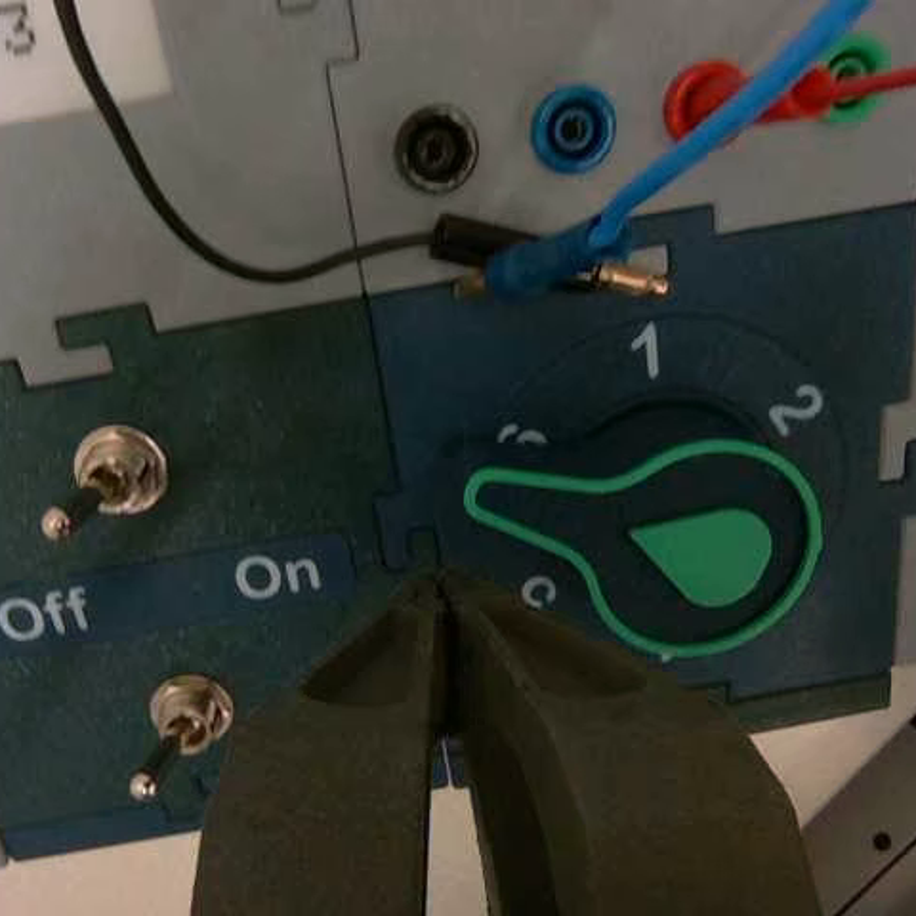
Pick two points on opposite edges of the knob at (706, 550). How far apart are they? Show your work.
Real size ≈ 4.9 cm
Opposite edges: (568, 447), (787, 611)
Size in pixels = √((787 - 568)² + (611 - 447)²) = 274 px
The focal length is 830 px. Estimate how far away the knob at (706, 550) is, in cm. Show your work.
Distance from the camera = focal length × real size / size in pixels = 830 × 4.9 / 274 = 14.8 cm
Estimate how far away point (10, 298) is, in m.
0.141
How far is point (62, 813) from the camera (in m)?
0.179
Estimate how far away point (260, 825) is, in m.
0.070
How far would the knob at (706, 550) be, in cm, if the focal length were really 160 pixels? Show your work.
Distance from the camera = focal length × real size / size in pixels = 160 × 4.9 / 274 = 2.9 cm
